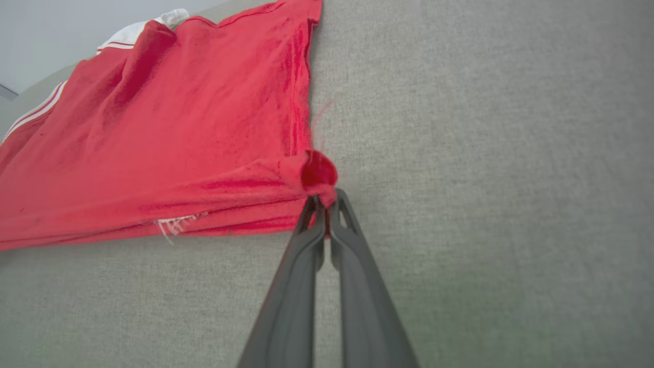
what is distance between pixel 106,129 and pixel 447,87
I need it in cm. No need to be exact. 32
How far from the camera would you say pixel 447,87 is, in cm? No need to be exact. 17
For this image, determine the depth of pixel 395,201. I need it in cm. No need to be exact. 14
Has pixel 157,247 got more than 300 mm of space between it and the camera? No
